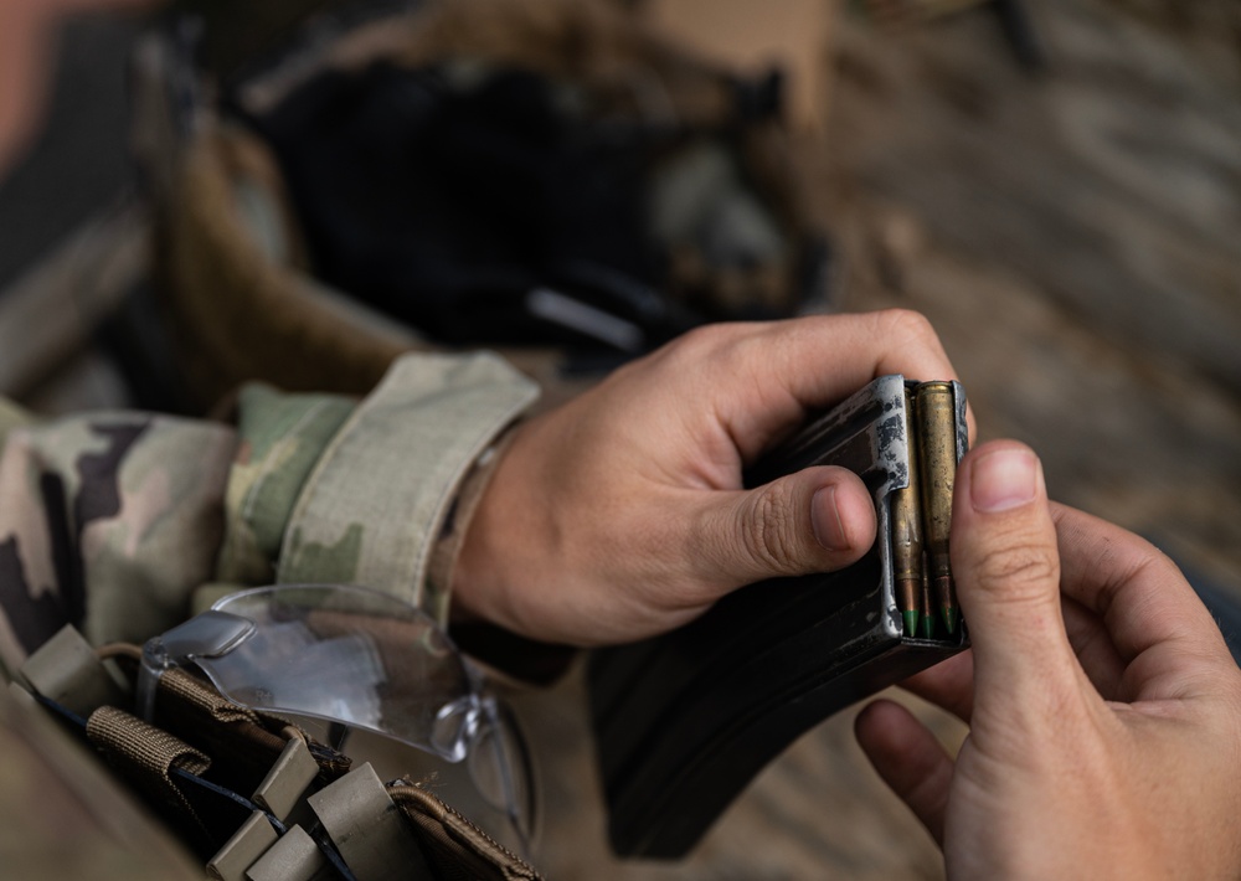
What's the distance from my viewpoint to the clear safety glasses? 39.4 cm.
Please tell me how long the brass cartridge located at (938,489) is. 5.5 cm.
